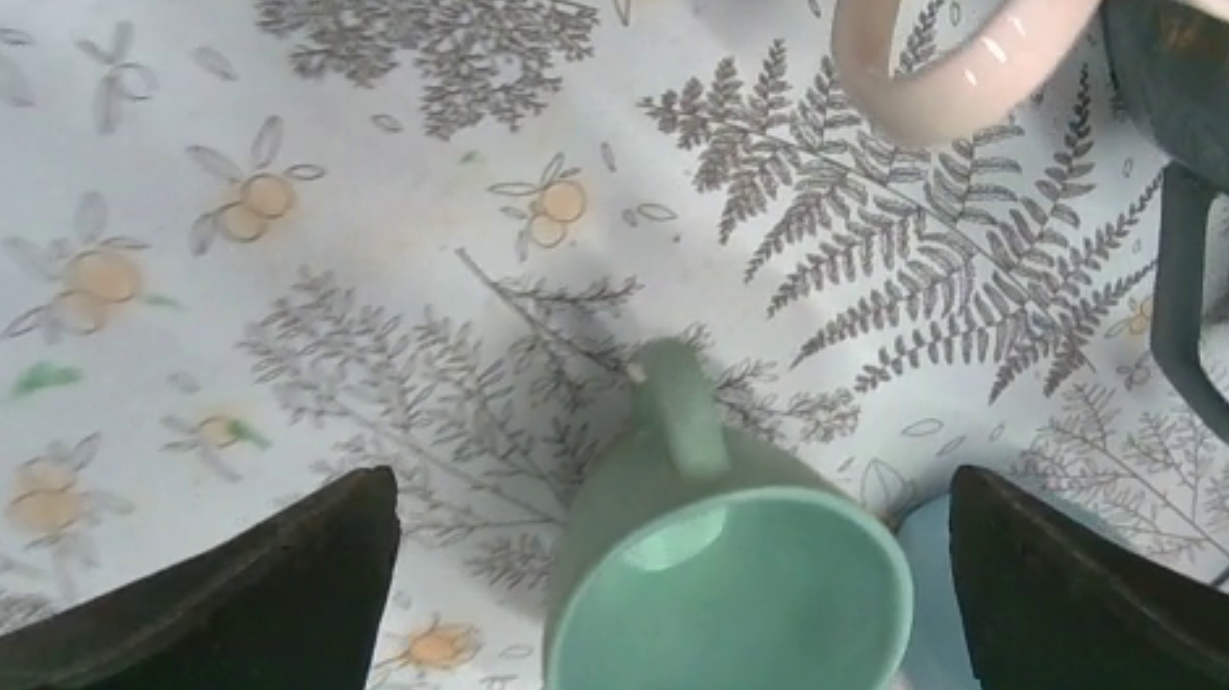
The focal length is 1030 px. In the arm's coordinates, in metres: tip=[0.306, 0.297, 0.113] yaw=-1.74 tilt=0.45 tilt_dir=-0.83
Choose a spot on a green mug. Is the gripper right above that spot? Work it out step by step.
Green mug: at (728, 605)
Spot straight below the gripper: (552, 235)
Gap right in the picture ≈ 0.038 m
Gap up in the picture ≈ -0.107 m
Picture right, in the arm's axes = (cos(yaw), sin(yaw)) = (cos(-1.74), sin(-1.74)) = (-0.168, -0.986)
Picture up, in the arm's axes = (-sin(yaw), cos(yaw)) = (0.986, -0.168)
Move = gap right × picture right + gap up × picture up = 0.038 × (-0.168, -0.986) + (-0.107) × (0.986, -0.168) = (-0.112, -0.019) m
New position = tip + move = (0.306, 0.297) + (-0.112, -0.019) = (0.194, 0.278) m
Distance to move = √((-0.112)² + (-0.019)²) = 0.114 m
Lined up (within 0.02 m)? 0.114 ≥ 0.02, so no
